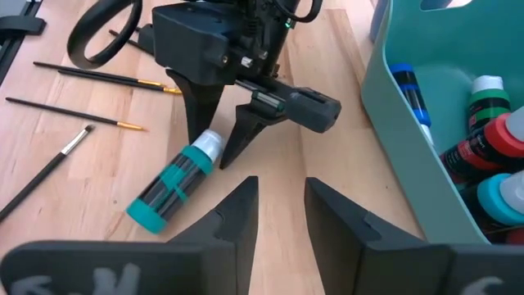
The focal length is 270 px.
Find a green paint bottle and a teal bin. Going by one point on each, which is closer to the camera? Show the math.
Green paint bottle: at (162, 197), depth ≈ 21.2 cm
Teal bin: at (459, 42), depth ≈ 29.4 cm
Comparison: 21.2 < 29.4
Closer: green paint bottle
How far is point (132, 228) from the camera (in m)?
0.232
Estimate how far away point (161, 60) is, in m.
0.179
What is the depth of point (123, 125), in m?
0.277
